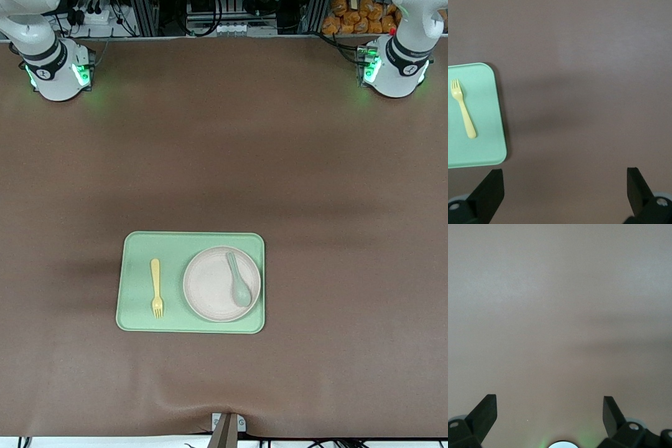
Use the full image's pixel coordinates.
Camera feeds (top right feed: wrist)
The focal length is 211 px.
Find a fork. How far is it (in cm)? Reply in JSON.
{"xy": [463, 108], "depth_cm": 53.2}
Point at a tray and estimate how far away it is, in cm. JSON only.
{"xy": [485, 126], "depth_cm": 53.8}
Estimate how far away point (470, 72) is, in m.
0.519
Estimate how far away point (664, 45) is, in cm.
48.9
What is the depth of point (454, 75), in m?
0.523
